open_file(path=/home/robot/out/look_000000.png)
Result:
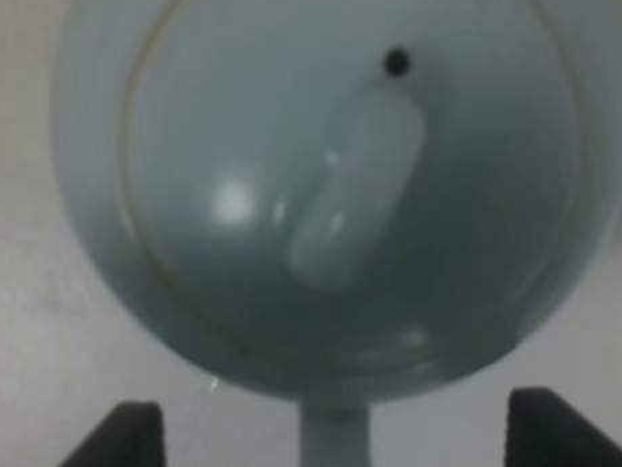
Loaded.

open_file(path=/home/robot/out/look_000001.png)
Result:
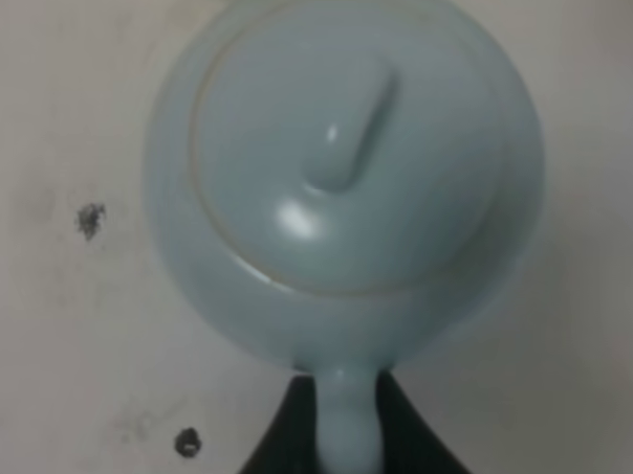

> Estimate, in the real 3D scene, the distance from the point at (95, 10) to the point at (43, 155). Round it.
2 inches.
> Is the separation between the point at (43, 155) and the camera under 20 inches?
Yes.
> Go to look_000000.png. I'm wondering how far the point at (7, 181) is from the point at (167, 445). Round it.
3 inches.
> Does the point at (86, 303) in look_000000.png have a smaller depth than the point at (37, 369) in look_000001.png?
Yes.
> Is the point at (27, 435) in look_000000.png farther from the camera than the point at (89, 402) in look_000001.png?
No.
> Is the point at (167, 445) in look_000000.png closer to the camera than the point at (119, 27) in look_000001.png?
Yes.
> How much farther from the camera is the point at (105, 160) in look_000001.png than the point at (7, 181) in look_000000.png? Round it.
2 inches.
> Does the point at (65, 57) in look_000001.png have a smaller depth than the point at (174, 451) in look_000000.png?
No.
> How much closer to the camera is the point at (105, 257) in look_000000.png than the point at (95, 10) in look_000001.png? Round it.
2 inches.
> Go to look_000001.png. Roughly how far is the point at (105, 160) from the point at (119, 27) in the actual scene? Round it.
2 inches.
